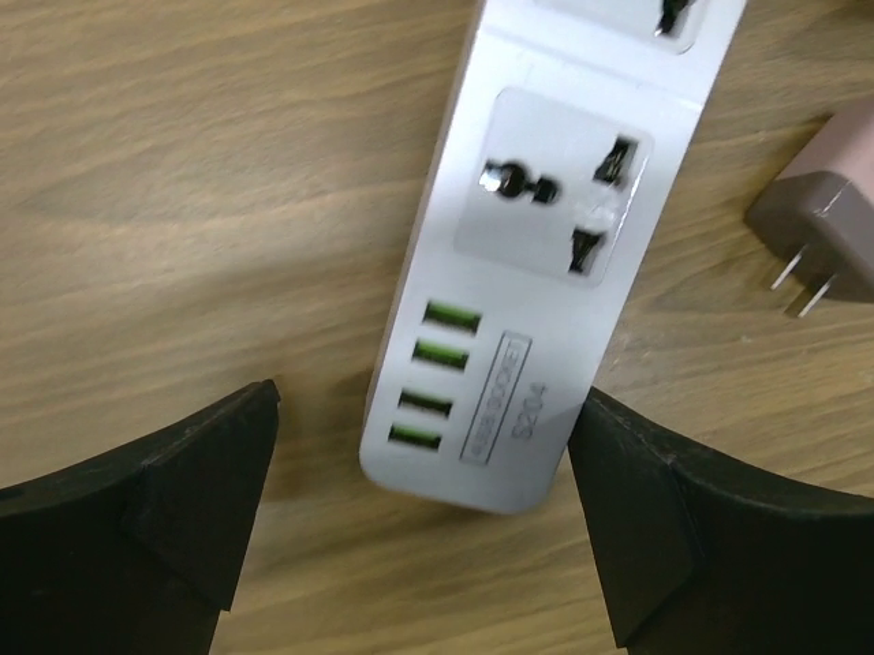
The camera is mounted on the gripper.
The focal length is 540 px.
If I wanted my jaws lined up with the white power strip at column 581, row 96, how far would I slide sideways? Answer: 34 mm to the right
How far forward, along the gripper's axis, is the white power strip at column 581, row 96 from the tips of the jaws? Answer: 21 mm
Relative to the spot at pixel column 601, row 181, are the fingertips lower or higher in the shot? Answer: Lower
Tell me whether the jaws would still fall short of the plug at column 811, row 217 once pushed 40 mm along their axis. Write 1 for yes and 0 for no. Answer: 0
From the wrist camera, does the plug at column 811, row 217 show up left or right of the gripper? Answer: Right
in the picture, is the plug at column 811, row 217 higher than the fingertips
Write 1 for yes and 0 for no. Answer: 1
